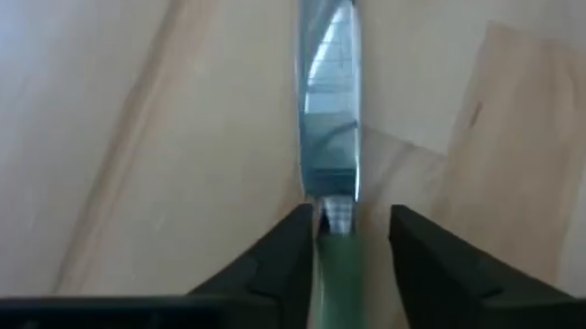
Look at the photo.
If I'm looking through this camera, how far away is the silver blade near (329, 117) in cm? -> About 10.6 centimeters
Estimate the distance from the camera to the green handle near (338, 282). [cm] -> About 10.4 centimeters
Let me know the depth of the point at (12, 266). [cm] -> About 11.7 centimeters
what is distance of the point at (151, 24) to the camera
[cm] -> About 12.2 centimeters
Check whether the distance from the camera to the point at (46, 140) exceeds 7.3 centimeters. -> Yes
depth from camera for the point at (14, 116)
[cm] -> About 12.1 centimeters
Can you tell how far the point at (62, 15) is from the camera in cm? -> About 12.3 centimeters
